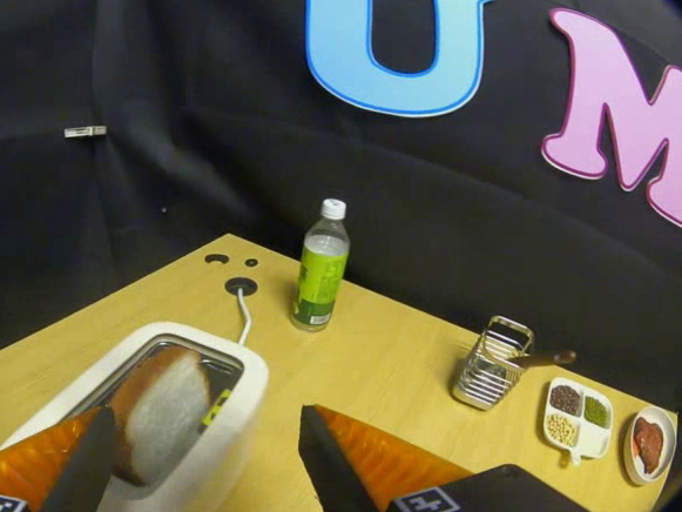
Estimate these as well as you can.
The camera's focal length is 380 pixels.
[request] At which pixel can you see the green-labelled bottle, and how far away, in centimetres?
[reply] (321,267), 53 cm
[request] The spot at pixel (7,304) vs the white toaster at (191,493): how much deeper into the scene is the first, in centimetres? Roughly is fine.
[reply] 44
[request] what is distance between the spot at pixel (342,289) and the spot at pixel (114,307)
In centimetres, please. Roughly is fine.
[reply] 40
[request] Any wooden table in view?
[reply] yes
